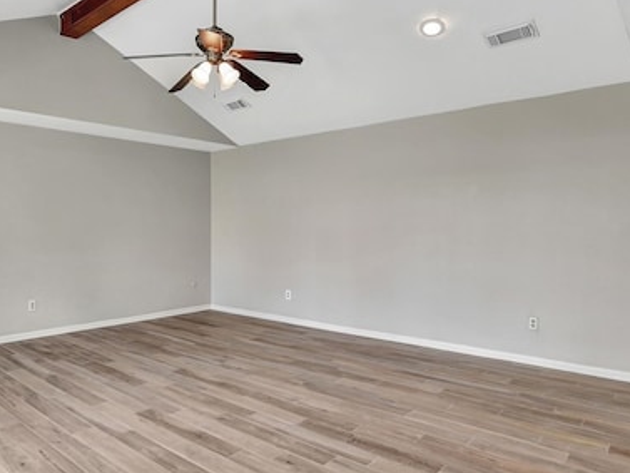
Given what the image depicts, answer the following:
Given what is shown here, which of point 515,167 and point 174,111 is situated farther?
point 174,111

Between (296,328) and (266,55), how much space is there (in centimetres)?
389

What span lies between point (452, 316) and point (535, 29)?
288 centimetres

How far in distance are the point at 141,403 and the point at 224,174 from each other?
4.44 meters

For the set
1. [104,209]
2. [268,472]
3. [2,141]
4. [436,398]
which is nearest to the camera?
[268,472]

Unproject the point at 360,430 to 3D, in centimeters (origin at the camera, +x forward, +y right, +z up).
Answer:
(330, 27, -127)

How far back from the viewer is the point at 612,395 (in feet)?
14.0

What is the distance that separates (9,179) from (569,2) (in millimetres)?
5543

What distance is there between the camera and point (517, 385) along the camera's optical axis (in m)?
4.40

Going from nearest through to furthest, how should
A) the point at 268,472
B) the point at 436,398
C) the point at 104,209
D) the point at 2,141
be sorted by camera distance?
the point at 268,472, the point at 436,398, the point at 2,141, the point at 104,209

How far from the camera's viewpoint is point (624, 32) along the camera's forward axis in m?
3.95

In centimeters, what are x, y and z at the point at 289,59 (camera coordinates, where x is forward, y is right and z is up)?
(346, -20, 130)

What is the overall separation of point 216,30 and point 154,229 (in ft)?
13.2

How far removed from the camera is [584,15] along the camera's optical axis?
3815mm

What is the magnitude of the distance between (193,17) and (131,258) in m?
3.41

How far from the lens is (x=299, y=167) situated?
6495 millimetres

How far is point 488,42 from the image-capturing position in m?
4.24

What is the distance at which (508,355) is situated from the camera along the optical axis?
516 centimetres

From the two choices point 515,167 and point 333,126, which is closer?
point 515,167

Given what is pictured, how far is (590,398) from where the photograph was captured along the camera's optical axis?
4170 millimetres

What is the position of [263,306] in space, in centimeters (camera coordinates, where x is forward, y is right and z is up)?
(695, -80, -102)

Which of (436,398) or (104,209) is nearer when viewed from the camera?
(436,398)

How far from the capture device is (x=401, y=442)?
10.4 feet
